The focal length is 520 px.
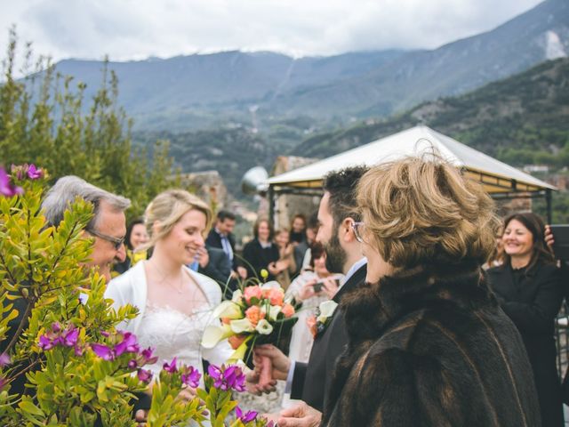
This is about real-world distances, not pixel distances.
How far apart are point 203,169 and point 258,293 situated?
46.2 metres

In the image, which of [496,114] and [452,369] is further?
[496,114]

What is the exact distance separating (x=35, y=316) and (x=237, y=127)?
66.7m

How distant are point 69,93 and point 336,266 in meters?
5.84

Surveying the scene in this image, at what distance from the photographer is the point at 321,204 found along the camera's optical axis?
8.42 ft

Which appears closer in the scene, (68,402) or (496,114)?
(68,402)

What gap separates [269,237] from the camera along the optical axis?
795cm

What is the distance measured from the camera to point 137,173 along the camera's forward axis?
8.35m

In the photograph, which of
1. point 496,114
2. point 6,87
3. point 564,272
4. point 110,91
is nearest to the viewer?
point 564,272

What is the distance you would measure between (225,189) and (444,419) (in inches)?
535

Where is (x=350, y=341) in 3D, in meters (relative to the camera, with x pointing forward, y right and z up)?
(1.52, 0.19, -0.37)

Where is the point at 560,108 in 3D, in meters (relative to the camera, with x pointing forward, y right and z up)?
(34.12, 18.17, 6.93)

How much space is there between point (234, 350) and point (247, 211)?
3342 centimetres

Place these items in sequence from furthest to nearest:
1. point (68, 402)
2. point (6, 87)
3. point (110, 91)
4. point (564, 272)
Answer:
point (110, 91) → point (6, 87) → point (564, 272) → point (68, 402)

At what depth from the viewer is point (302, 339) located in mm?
3242

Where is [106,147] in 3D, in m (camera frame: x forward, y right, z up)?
(7.86, -2.70, 1.00)

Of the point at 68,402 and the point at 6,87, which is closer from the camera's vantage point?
the point at 68,402

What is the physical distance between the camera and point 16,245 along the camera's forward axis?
1010mm

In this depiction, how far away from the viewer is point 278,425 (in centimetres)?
208

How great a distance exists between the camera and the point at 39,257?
107 centimetres

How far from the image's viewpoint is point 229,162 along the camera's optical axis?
51375 millimetres

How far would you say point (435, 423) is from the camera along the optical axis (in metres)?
1.24

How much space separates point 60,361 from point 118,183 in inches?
278
